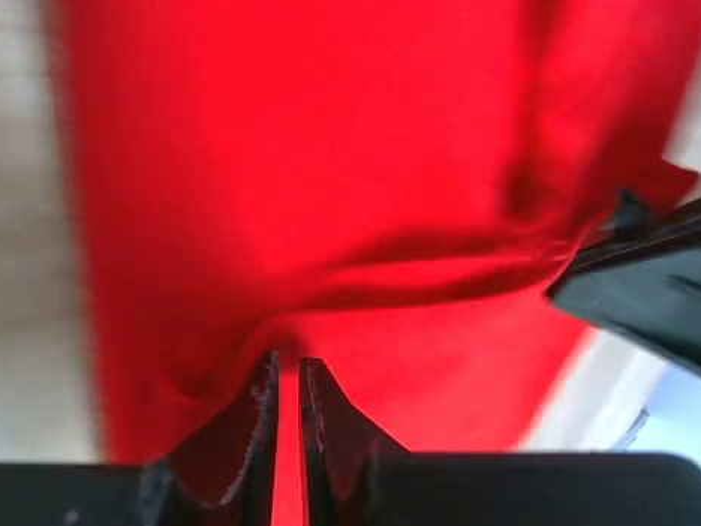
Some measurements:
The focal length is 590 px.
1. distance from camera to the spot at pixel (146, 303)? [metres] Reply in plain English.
Looks like 0.113 metres.
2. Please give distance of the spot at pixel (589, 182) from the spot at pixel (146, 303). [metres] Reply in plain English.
Roughly 0.158 metres.
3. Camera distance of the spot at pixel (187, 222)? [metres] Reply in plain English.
It's 0.112 metres away.
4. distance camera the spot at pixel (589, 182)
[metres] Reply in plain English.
Roughly 0.208 metres from the viewpoint.
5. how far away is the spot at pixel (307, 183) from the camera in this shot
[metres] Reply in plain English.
Estimated at 0.128 metres.
